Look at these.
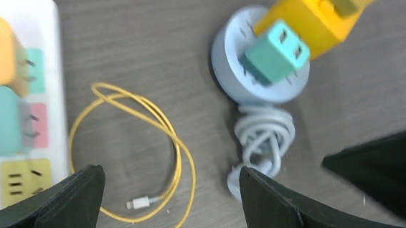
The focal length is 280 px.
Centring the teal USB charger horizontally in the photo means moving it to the left.
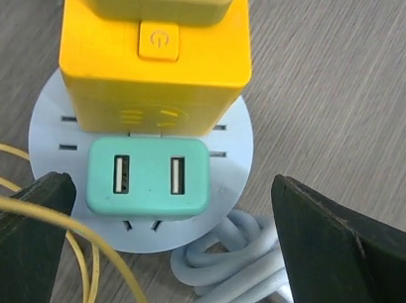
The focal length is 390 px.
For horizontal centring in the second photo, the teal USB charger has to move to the right.
